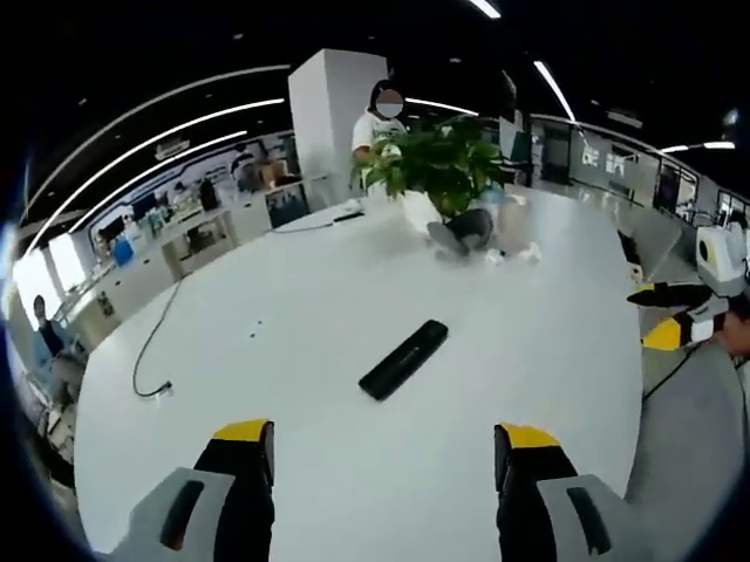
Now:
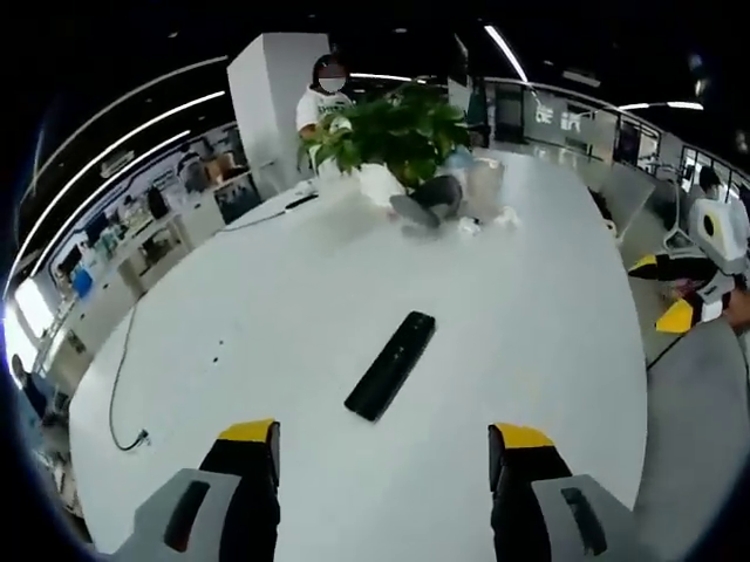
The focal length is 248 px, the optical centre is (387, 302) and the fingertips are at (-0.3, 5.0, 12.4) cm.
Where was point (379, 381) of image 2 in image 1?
[391, 371]
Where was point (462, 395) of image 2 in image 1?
[461, 392]
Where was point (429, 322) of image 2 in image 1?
[443, 330]
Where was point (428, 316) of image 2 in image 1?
[443, 325]
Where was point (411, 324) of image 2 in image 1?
[427, 330]
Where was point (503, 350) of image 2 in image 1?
[505, 362]
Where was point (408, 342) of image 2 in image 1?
[423, 343]
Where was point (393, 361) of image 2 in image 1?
[406, 356]
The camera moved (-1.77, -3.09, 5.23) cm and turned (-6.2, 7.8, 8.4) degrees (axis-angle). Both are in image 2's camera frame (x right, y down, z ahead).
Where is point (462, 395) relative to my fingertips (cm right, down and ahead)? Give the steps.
Match in image 1: (461, 392)
Lens distortion: small
Corrected for the turn = (461, 392) rotated by (6.2, -7.8, -8.4) degrees = (433, 352)
Disparity in y = 352 − 395 = -43 px
Pixels from centre = 352 − 302 = 50 px
Depth = (focal length × move down − pixels from centre × move ahead) / disparity = (248 × (-3.09) − 50 × 5.23) / (-43) = (-766.32 − 261.5) / (-43) = -1027.82 / (-43) = 23.9 cm
Right of the camera ≈ 7.8 cm
Down from the camera ≈ 9.8 cm
Offset = (right, down, depth) − fingertips = (7.8, 9.8, 23.9) − (-0.3, 5.0, 12.4) = (8.1, 4.8, 11.5) cm
Would closing now pinch that exact spot? no
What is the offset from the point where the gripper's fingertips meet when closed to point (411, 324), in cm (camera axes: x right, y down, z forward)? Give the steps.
Match in image 1: (427, 330)
Lens distortion: small
Corrected for the turn = (427, 330) rotated by (6.2, -7.8, -8.4) degrees = (394, 299)
Disparity in y = 299 − 324 = -25 px
Pixels from centre = 299 − 302 = -3 px
Depth = (focal length × move down − pixels from centre × move ahead) / disparity = (248 × (-3.09) − (-3) × 5.23) / (-25) = (-766.32 − (-15.69)) / (-25) = -750.63 / (-25) = 30.0 cm
Right of the camera = (x − centre x) × depth / focal length = (411 − 387) × 30.0 / 248 = 2.9 cm
Down from the camera = (y − centre y) × depth / focal length = (324 − 302) × 30.0 / 248 = 2.7 cm
Offset = (right, down, depth) − fingertips = (2.9, 2.7, 30.0) − (-0.3, 5.0, 12.4) = (3.2, -2.3, 17.6) cm
Would closing now pinch that exact spot? no
